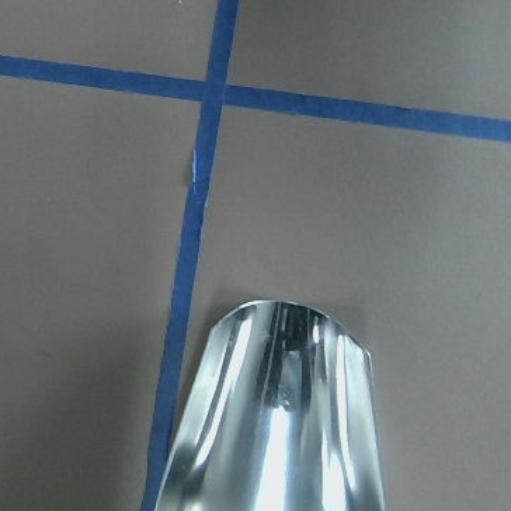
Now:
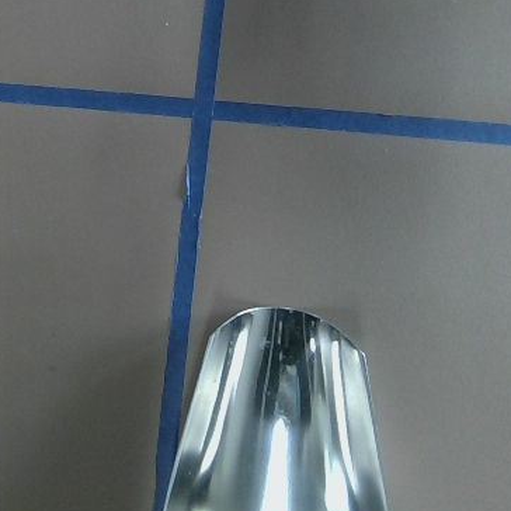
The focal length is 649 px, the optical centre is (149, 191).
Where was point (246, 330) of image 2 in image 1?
[248, 323]
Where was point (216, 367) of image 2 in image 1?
[216, 359]
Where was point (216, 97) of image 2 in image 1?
[229, 81]
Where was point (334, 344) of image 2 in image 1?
[338, 341]
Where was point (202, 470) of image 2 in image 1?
[197, 464]
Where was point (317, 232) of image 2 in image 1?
[326, 226]
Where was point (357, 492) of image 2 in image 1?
[354, 489]
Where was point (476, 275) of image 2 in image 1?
[486, 277]
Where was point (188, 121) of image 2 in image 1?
[198, 104]
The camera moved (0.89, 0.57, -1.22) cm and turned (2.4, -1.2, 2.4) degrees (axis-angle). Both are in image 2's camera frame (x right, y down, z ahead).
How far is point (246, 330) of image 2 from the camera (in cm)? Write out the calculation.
In image 1: (248, 323)
Lens distortion: small
Without the rotation = (248, 323) rotated by (-2.4, 1.2, -2.4) degrees = (269, 347)
Disparity in x = 269 - 246 = 23 px
Pixels from centre = 269 - 149 = 120 px
Depth = (focal length * move right - pixels from centre * move ahead) / disparity = (649 * 0.89 - 120 * (-1.22)) / 23 = (577.61 - (-146.4)) / 23 = 724.01 / 23 = 31.5 cm
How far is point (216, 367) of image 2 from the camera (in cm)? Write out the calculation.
In image 1: (216, 359)
Lens distortion: small
Without the rotation = (216, 359) rotated by (-2.4, 1.2, -2.4) degrees = (238, 385)
Disparity in x = 238 - 216 = 22 px
Pixels from centre = 238 - 149 = 89 px
Depth = (focal length * move right - pixels from centre * move ahead) / disparity = (649 * 0.89 - 89 * (-1.22)) / 22 = (577.61 - (-108.58)) / 22 = 686.19 / 22 = 31.2 cm
